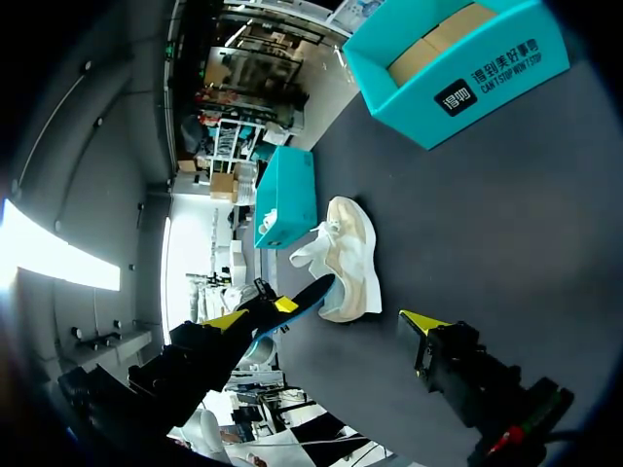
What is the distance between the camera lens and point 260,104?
2.785 meters

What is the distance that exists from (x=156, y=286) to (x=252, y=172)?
3647 mm

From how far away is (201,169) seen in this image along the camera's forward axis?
4444 mm

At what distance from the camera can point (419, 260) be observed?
1.075 ft

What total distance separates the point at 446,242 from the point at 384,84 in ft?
1.073

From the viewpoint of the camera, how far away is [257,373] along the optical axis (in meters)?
1.894

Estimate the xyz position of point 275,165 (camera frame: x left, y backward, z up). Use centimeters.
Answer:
(20.1, -78.2, 30.2)

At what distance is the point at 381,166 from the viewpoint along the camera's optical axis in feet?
1.374

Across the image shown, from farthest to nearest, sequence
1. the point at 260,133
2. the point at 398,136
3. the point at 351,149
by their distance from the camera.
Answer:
the point at 260,133 > the point at 351,149 > the point at 398,136

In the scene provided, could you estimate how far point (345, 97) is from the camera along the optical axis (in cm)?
207.0

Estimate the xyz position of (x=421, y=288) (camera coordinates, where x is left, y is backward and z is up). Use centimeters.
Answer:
(-16.5, -31.8, -8.4)

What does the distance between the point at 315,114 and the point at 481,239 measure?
10.413 ft

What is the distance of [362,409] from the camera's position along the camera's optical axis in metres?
0.393

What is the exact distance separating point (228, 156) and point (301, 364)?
13.527 ft

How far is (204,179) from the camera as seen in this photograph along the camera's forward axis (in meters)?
4.525

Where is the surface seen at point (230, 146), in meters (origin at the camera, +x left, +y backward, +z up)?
(1.860, -3.403, 1.829)

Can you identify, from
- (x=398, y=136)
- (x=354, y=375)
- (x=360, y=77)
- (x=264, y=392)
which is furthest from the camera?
(x=264, y=392)

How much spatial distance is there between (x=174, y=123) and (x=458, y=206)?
16.658ft

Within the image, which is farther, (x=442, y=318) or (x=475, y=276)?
(x=442, y=318)

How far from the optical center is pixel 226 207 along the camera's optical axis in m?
4.753

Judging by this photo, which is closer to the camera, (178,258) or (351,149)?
(351,149)

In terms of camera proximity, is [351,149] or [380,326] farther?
[351,149]

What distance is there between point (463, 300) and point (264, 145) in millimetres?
4146
